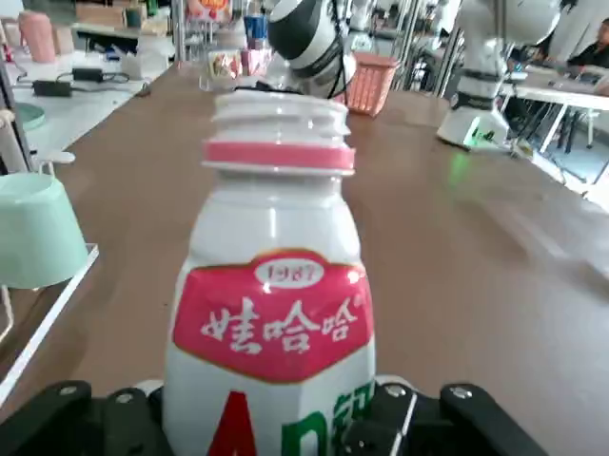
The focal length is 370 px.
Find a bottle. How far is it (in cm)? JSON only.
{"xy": [270, 314], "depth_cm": 7.8}
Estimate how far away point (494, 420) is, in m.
0.088
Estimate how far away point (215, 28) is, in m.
1.321
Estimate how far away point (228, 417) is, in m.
0.080
